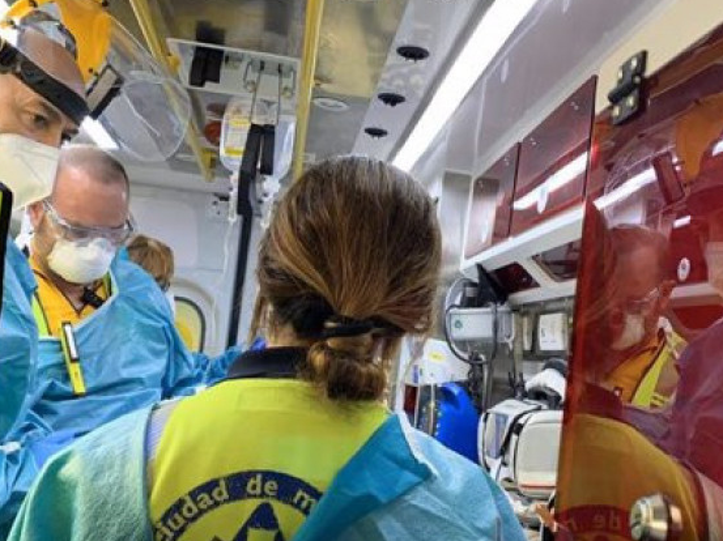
What's the range from the camera to pixel (667, 84)? Give it in centimetres. Answer in a sentence.
Answer: In this image, the depth of pixel (667, 84) is roughly 87cm.
How far does the white n95 mask seen at (15, 161) lie from the point of view of this shot? Give it in centimetres. Answer in a sentence.
Answer: The white n95 mask seen at (15, 161) sits 151cm from the camera.
i need the depth for the medical worker seen at (21, 158)
Give it in centimetres. Answer in a sentence.
Answer: The medical worker seen at (21, 158) appears at a camera distance of 151cm.
The eyeglasses and pixel (598, 386): which is further from the camera? Answer in a sentence.
Answer: Out of the eyeglasses and pixel (598, 386), the one further from the camera is the eyeglasses.
